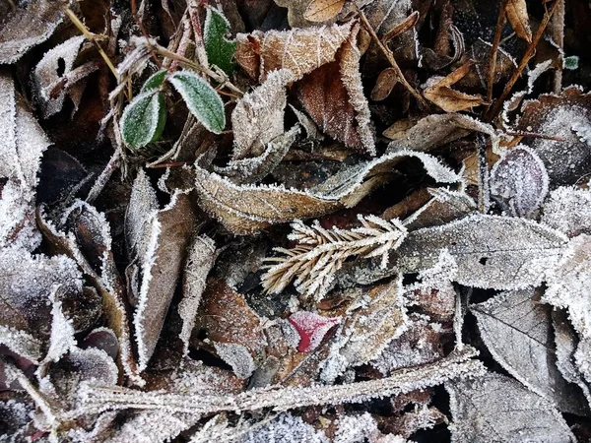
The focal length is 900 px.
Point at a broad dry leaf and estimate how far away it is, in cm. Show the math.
Position in the image: (295, 202)
Opposite edges: (203, 208), (457, 174)
Apparent size = √((457 - 203)² + (208 - 174)²) = 256 px
Actual size ≈ 7.7 cm
Distance from the camera = focal length · actual size / apparent size = 900 · 7.7 / 256 = 27.1 cm
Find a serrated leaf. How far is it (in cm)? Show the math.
Position in the image: (487, 251)
Opposite edges: (398, 249), (563, 251)
Apparent size = √((563 - 398)² + (251 - 249)²) = 165 px
Actual size ≈ 5.1 cm
Distance from the camera = focal length · actual size / apparent size = 900 · 5.1 / 165 = 27.8 cm
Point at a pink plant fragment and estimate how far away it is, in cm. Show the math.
Position in the image: (311, 328)
Opposite edges: (299, 335), (340, 317)
Apparent size = √((340 - 299)² + (335 - 317)²) = 45 px
Actual size ≈ 1.3 cm
Distance from the camera = focal length · actual size / apparent size = 900 · 1.3 / 45 = 26.0 cm
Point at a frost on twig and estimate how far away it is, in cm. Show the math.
Position in the image: (287, 394)
Opposite edges: (86, 409), (485, 370)
Apparent size = √((485 - 86)² + (409 - 370)²) = 401 px
Actual size ≈ 11.8 cm
Distance from the camera = focal length · actual size / apparent size = 900 · 11.8 / 401 = 26.5 cm
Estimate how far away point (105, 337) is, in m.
0.261
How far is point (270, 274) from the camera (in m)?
0.272
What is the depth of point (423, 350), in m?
0.276
